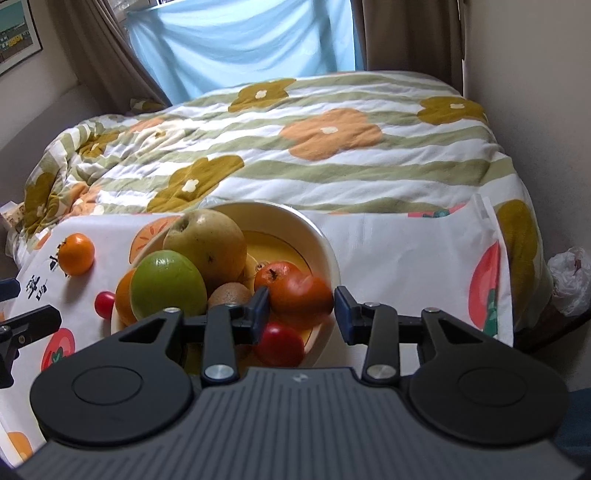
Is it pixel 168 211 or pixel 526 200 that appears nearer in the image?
pixel 526 200

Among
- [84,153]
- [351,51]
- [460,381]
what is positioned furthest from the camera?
[351,51]

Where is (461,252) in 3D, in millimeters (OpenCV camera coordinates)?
(138, 20, 203)

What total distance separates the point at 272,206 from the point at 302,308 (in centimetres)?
13.0

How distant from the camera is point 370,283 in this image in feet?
0.711

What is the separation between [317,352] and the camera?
15.2 cm

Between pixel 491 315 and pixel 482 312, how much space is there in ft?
0.048

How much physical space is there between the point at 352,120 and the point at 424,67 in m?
0.694

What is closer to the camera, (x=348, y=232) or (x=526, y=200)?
(x=348, y=232)

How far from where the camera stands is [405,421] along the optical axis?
0.040m

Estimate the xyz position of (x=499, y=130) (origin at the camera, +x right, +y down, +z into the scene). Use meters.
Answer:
(0.748, -0.363, 0.775)

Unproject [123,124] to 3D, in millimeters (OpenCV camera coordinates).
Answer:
(-945, -560, 1189)

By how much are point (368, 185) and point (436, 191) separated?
0.146m

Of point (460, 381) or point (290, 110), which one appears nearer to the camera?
point (460, 381)

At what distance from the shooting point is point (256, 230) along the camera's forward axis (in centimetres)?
26.6

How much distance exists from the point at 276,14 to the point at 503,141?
3.988 ft

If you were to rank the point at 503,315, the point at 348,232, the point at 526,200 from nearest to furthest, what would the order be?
the point at 503,315
the point at 348,232
the point at 526,200

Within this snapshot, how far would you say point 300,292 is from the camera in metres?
0.139

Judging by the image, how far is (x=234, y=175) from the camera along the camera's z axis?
0.665m

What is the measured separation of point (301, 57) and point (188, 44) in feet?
2.192

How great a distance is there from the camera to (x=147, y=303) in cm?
15.0

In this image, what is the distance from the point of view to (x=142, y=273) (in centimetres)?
15.7

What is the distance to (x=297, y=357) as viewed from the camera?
6.13 inches
